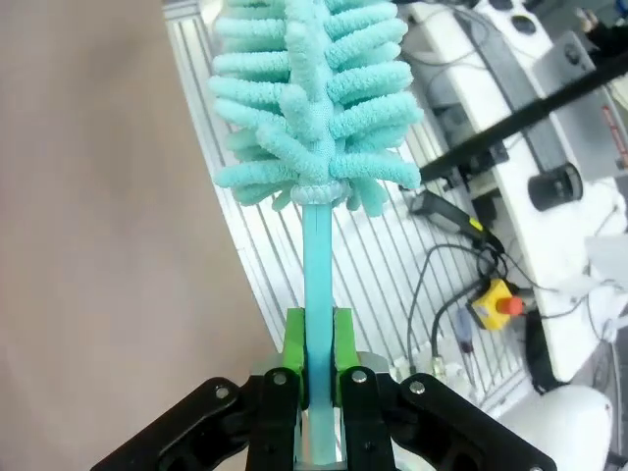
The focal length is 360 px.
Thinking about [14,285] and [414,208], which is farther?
[414,208]

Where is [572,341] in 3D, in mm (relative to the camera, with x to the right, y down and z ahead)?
(567, 221, 618)

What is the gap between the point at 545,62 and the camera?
26.11 inches

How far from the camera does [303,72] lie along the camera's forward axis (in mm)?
92

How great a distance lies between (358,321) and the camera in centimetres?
58.9

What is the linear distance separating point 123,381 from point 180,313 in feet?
0.348

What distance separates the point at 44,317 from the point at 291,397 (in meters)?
0.381

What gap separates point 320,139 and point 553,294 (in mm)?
721

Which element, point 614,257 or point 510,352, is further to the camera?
point 510,352

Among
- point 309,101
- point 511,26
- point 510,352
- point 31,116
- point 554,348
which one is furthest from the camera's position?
point 511,26

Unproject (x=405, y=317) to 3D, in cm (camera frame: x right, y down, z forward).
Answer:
(16.2, 13.6, 61.4)

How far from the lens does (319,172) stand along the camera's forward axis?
103mm

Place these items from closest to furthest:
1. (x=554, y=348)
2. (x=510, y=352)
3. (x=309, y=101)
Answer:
1. (x=309, y=101)
2. (x=554, y=348)
3. (x=510, y=352)

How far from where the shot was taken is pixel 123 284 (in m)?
0.360

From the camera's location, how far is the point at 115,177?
1.225ft

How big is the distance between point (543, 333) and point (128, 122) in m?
0.868

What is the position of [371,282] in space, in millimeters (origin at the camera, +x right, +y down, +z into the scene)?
(97, 70, 608)

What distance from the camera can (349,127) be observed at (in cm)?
10.1

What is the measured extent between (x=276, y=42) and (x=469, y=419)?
0.410ft

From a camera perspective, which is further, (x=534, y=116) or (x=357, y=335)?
(x=357, y=335)

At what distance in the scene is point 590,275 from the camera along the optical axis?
2.175 feet

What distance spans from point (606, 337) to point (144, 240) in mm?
1017

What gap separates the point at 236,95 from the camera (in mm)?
101
